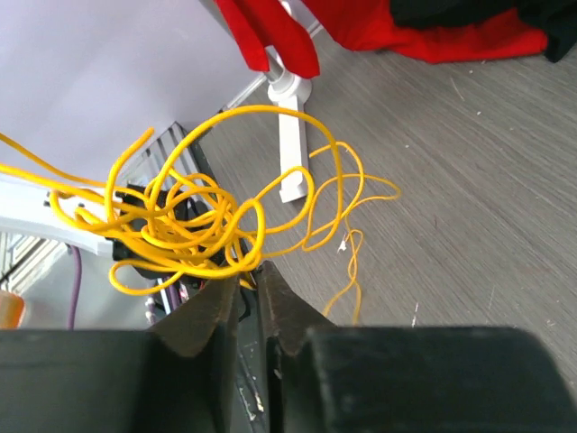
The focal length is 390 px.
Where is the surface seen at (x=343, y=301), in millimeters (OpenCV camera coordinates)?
(53, 85, 394)

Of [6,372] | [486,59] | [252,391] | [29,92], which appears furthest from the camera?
[29,92]

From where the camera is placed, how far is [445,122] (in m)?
0.42

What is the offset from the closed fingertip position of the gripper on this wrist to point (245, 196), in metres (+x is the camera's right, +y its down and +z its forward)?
(-0.043, -0.047, 0.380)

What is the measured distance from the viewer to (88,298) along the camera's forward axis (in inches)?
24.16

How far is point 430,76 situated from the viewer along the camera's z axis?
45.5cm

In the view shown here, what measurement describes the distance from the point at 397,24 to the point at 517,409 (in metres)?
0.51

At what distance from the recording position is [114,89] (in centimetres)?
61.4

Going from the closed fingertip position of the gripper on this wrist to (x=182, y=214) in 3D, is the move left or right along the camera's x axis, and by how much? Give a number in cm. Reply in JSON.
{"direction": "left", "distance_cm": 10.9}

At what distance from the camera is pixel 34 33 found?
515 millimetres

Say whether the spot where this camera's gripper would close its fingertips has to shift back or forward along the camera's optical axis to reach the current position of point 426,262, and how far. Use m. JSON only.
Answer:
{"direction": "forward", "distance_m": 0.221}

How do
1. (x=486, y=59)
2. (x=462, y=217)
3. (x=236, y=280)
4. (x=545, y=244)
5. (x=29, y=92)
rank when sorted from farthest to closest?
(x=29, y=92) → (x=486, y=59) → (x=462, y=217) → (x=545, y=244) → (x=236, y=280)

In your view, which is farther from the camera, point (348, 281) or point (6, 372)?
point (348, 281)

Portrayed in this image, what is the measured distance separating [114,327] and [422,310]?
42.9 centimetres

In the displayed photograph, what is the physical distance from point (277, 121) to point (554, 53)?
12.46 inches

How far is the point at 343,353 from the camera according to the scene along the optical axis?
34 mm

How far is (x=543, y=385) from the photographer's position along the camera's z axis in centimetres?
3.4

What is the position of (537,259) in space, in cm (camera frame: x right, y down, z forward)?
(19.8, 3.4, 32.7)

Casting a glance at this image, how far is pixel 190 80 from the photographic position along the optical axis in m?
0.66

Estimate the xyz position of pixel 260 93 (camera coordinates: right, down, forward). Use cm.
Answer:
(-4.5, -19.1, 60.8)

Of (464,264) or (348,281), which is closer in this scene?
(464,264)

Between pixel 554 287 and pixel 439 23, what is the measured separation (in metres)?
0.29

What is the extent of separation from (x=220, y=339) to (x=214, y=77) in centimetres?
66.1

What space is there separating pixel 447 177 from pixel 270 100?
0.29 m

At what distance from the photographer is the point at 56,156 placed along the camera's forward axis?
2.131ft

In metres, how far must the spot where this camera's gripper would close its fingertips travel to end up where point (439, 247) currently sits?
0.27

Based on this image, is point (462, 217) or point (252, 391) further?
point (252, 391)
